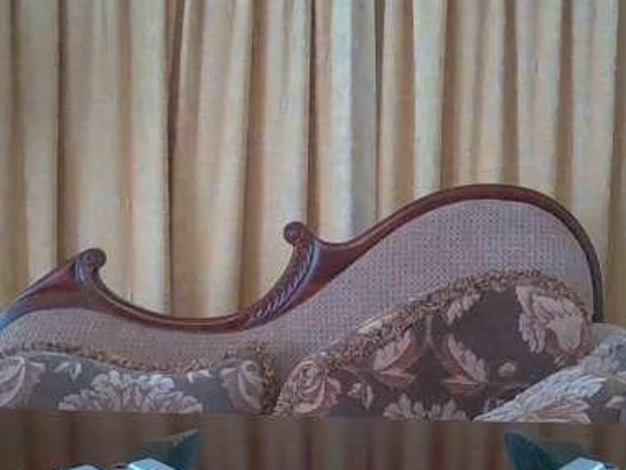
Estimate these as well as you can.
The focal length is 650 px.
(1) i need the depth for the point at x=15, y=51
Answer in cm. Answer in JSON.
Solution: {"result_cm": 229.8}
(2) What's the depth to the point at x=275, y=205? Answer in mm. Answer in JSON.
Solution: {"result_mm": 2266}
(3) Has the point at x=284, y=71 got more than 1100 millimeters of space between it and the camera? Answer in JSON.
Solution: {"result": true}
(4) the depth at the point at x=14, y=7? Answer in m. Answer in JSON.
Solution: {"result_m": 2.298}
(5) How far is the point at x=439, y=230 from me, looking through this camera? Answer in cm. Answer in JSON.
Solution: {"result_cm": 168.8}
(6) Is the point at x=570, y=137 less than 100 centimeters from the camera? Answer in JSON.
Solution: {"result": false}
